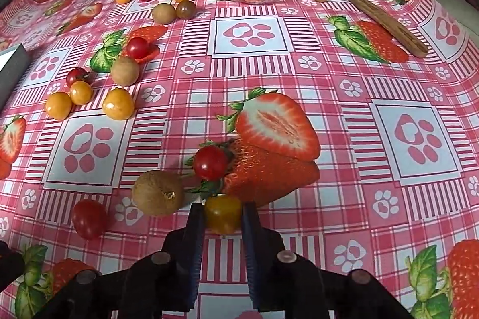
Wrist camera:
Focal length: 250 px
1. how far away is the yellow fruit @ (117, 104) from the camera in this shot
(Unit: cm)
I'd estimate 16.3 centimeters.
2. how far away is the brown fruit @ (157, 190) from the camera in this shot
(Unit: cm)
I'd estimate 12.3 centimeters.
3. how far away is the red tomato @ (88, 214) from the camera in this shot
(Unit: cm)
I'd estimate 12.1 centimeters.
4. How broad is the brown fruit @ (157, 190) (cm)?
It measures about 2.8 centimeters.
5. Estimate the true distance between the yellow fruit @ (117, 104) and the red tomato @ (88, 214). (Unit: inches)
Roughly 3.2 inches.
